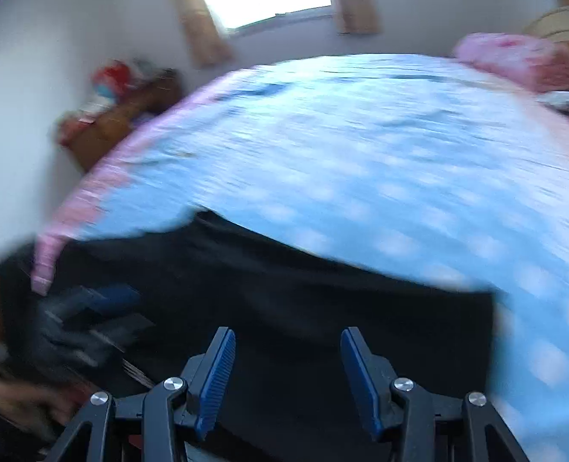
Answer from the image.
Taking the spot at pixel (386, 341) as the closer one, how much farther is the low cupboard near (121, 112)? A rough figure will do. 146 centimeters
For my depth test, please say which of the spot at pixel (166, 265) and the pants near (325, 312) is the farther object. The spot at pixel (166, 265)
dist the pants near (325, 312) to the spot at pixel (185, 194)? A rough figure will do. 32 centimeters
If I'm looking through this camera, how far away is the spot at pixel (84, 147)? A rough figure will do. 159 centimeters
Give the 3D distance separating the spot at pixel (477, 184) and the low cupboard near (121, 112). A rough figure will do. 222 centimeters
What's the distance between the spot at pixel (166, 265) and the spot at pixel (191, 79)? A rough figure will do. 260 centimeters
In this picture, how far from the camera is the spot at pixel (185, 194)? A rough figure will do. 41 centimeters
